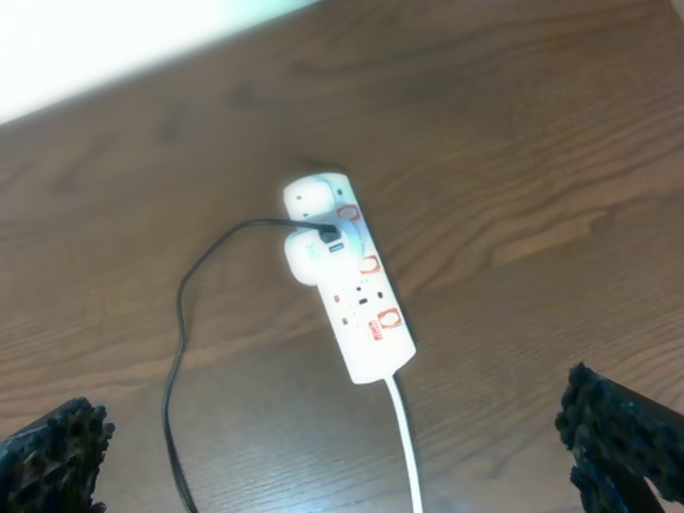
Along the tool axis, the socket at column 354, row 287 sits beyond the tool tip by 315 mm.
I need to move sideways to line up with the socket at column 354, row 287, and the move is 36 mm right.
